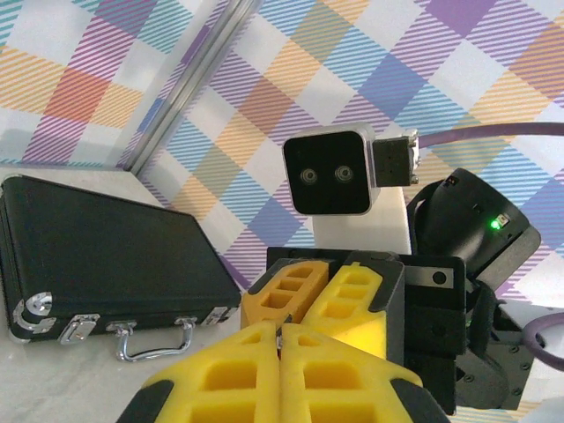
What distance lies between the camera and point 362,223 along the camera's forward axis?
0.18 m

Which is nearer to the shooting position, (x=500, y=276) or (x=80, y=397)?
(x=500, y=276)

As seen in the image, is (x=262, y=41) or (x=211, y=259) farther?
(x=262, y=41)

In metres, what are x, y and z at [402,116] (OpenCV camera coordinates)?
(0.233, -0.179, 0.642)

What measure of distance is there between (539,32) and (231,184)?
617 mm

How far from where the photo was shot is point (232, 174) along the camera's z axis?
0.76 m

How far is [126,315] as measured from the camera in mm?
386

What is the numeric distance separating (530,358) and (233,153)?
24.77 inches

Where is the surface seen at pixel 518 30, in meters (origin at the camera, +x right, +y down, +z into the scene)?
(0.407, -0.307, 0.577)

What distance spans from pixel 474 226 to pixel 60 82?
1.961 ft

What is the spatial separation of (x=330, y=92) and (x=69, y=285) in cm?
55.2

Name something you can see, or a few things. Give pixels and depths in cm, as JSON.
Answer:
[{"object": "large flat black case", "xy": [106, 251], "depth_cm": 41.8}]

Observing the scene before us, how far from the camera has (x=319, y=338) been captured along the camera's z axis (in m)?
0.08

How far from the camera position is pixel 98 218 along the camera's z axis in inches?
17.95

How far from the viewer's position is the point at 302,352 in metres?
0.07

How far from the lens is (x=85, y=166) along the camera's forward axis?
699mm

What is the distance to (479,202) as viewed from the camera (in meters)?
0.21

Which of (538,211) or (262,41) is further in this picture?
(262,41)
